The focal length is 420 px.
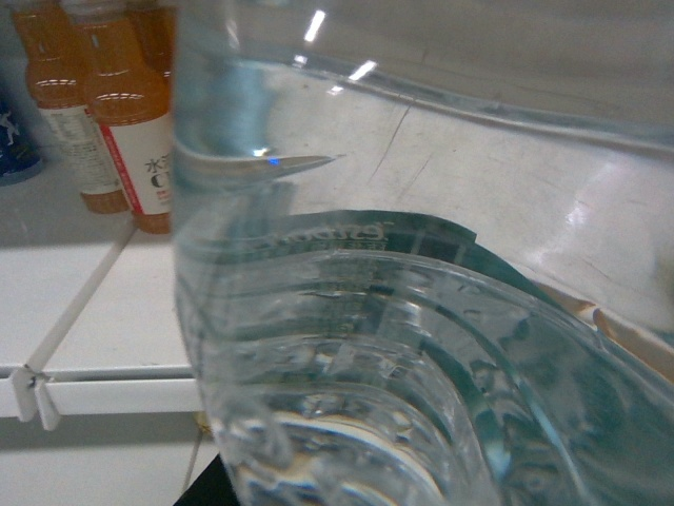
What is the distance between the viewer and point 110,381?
0.898 ft

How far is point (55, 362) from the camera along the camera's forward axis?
0.282 m

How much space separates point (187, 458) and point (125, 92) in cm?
42.2

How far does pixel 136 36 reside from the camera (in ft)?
1.044

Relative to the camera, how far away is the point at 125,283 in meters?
0.343

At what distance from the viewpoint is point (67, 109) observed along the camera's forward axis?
35.3cm

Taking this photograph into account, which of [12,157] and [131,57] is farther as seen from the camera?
[12,157]

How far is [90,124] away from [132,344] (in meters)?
0.205

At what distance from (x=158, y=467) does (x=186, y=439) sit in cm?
4.4

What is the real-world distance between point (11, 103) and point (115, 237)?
24.6cm

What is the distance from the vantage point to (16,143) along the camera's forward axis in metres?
0.474

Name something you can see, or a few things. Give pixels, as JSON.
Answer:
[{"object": "dark green label", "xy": [434, 236]}]

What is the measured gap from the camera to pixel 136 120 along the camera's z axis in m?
0.326

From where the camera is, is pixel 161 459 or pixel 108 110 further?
pixel 161 459

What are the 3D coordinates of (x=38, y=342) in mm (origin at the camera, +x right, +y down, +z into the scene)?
(-210, 55, 285)

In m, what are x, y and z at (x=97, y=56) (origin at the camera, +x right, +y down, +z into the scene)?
(-0.184, -0.153, 0.309)

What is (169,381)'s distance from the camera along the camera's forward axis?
0.889 ft
